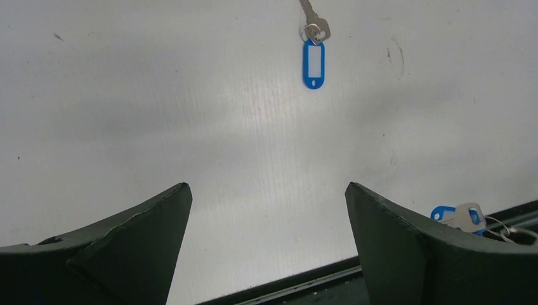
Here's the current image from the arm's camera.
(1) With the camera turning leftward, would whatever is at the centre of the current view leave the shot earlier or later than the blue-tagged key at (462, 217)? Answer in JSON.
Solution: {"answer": "later"}
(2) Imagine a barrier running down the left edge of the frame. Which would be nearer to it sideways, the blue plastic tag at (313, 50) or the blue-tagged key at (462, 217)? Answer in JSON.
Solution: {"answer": "the blue plastic tag"}
